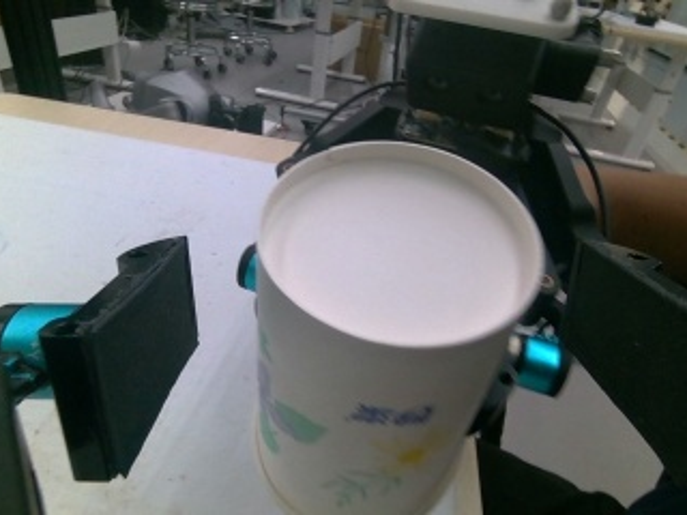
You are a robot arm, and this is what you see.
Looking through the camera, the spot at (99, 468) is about 6.7 centimetres away.
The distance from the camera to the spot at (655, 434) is 7.9 centimetres.
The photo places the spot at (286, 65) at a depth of 333.0 centimetres.
